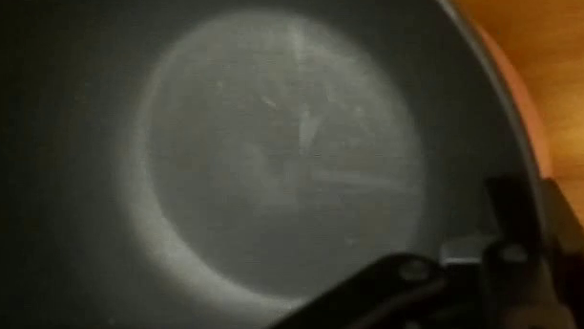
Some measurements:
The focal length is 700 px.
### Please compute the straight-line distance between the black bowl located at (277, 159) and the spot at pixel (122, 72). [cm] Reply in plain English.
Estimated: 5.1 cm.

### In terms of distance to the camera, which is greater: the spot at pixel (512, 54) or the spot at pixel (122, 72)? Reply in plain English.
The spot at pixel (512, 54), it's more distant.

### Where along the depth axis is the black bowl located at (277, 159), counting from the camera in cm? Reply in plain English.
Roughly 21.4 cm from the viewpoint.

